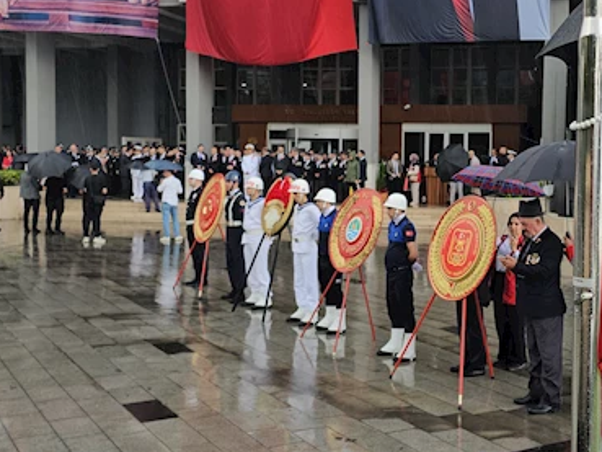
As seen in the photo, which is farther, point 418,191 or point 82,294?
point 418,191

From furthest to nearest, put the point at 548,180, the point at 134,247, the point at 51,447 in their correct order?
the point at 134,247
the point at 548,180
the point at 51,447

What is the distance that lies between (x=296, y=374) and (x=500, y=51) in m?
29.6

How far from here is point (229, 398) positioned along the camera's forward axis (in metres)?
8.51

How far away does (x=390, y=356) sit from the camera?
10118mm

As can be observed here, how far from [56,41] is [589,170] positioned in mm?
39802

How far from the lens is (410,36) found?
1086 inches

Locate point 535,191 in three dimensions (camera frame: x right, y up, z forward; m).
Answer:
(2.70, 0.39, 9.98)

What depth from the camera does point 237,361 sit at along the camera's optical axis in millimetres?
10105

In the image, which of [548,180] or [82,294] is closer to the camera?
[548,180]

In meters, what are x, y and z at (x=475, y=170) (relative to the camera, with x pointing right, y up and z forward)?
(2.56, 0.81, 12.82)

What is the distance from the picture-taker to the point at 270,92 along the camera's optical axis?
4053 cm

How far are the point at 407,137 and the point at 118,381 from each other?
2931 cm

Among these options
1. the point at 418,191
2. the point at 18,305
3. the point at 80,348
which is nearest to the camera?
the point at 80,348

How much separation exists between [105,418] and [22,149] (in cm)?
3803

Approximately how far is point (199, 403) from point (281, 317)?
454 centimetres

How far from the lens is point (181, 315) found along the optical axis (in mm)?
12962

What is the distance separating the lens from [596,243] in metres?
3.13

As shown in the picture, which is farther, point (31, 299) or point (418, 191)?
point (418, 191)

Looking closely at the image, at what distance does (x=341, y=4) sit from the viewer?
92.0 feet

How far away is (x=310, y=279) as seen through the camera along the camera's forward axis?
12.4m

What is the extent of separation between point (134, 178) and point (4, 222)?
4300 millimetres

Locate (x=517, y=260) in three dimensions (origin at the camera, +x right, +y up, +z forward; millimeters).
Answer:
(2016, -322, 8102)
